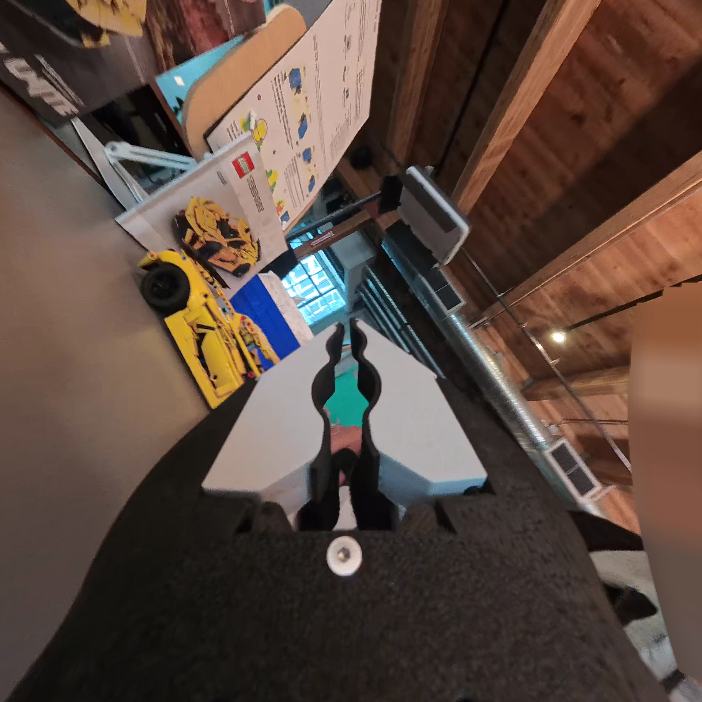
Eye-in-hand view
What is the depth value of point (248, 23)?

It's 0.329 metres away.

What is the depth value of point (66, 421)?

It's 0.134 metres away.

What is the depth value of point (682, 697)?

It's 0.222 metres away.

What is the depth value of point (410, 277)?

It's 4.233 metres away.

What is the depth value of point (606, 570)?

It's 0.311 metres away.

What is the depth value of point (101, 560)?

It's 0.052 metres away.

